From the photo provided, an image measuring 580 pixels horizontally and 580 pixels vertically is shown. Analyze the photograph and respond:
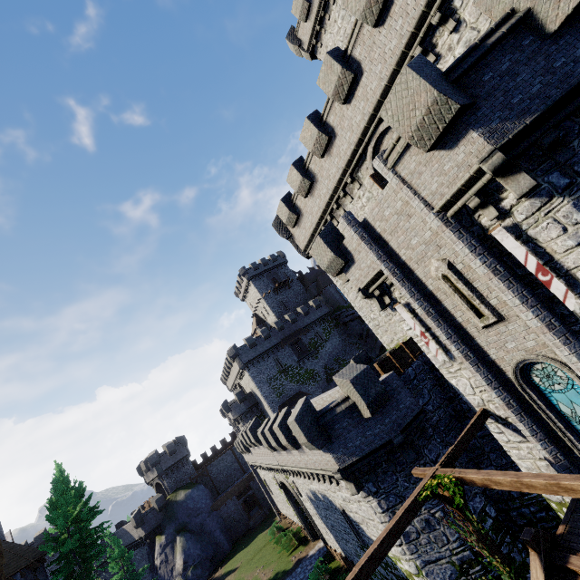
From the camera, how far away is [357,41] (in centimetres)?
1236

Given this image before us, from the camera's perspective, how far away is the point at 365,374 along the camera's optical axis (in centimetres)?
1355

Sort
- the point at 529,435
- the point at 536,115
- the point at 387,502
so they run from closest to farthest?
the point at 536,115 → the point at 529,435 → the point at 387,502

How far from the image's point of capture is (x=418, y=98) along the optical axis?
7.61m

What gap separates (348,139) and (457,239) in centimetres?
875

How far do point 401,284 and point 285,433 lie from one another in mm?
11614

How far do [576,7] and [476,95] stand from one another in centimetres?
233

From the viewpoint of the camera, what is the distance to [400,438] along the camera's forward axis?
12.9 meters

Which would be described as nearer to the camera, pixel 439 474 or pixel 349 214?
pixel 439 474

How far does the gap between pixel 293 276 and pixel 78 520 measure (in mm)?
49675

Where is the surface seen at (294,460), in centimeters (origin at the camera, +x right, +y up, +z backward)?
(34, -1151, -1955)

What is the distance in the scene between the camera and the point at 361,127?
1389cm

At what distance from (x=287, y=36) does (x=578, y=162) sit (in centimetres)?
3013

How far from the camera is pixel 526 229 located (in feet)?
25.8

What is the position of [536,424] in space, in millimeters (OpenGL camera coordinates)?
(8183, -4459, -9609)

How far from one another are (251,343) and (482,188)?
43749mm

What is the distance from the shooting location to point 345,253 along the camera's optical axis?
43.2ft

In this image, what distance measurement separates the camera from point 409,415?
13688 mm

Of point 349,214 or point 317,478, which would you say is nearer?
point 349,214

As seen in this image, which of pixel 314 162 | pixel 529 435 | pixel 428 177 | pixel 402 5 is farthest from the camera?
pixel 314 162

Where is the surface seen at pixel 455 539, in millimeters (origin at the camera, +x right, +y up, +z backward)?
(7058, -10654, -12375)

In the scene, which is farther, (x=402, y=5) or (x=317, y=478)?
(x=317, y=478)

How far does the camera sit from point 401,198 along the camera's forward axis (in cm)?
1034
